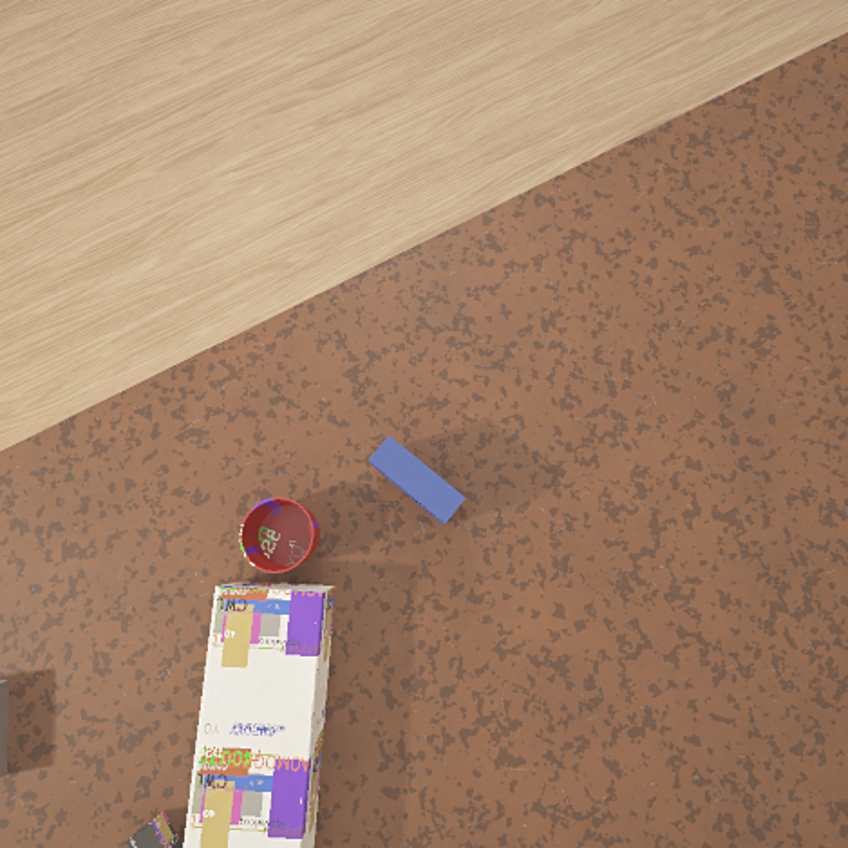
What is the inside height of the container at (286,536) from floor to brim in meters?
0.033 meters.

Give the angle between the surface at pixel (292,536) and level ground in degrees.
0°.

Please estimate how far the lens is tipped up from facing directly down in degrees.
11°.

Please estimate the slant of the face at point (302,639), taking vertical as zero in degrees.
90°.

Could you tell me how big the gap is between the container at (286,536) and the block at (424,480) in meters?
0.057 meters.

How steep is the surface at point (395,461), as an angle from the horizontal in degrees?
0°.

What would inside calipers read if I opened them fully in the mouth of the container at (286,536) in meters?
0.050 meters.

